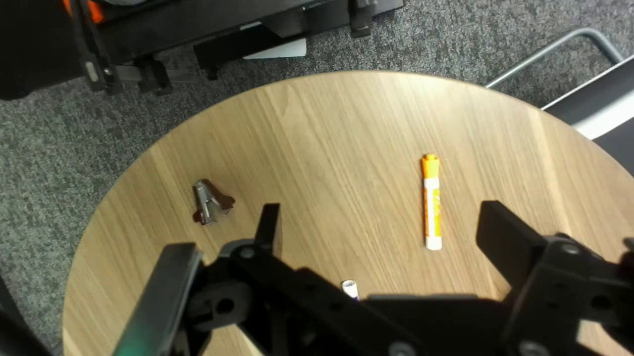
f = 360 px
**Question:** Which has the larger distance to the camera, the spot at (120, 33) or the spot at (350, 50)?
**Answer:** The spot at (350, 50).

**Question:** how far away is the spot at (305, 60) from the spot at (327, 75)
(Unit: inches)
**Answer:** 30.0 inches.

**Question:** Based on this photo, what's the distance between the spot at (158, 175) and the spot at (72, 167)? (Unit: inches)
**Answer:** 43.6 inches.

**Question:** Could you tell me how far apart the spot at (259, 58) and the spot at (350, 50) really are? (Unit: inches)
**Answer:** 11.4 inches.

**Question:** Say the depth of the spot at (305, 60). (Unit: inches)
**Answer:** 45.4 inches.

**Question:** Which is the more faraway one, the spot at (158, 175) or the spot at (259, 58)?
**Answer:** The spot at (259, 58).

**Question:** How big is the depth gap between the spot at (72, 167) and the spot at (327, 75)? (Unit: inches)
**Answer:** 35.8 inches.

